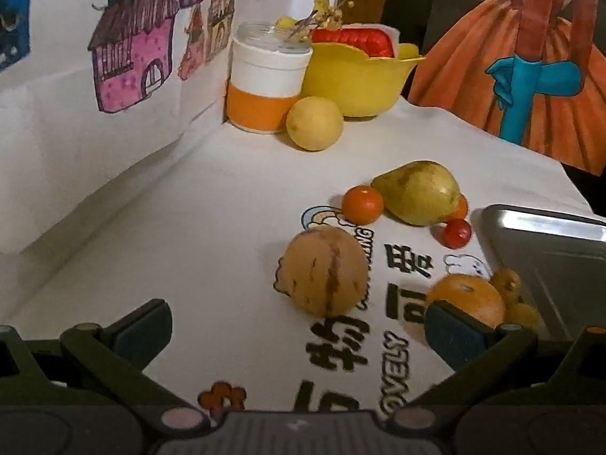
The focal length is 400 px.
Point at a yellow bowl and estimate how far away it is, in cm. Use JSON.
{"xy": [364, 85], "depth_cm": 45.1}
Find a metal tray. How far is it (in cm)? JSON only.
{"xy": [581, 271], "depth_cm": 29.6}
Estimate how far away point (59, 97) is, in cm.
16.7
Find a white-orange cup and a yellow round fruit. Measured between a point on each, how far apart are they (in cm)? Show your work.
White-orange cup: at (266, 78), depth ≈ 38.1 cm
Yellow round fruit: at (314, 121), depth ≈ 38.1 cm
Difference in the image plane ≈ 6.5 cm
Depth difference = 38.1 - 38.1 = 0.0 cm
Distance = √(difference in the image plane² + depth difference²) = √(6.5² + 0.0²) = 6.5 cm
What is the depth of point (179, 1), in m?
0.23
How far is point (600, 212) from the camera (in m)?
0.89
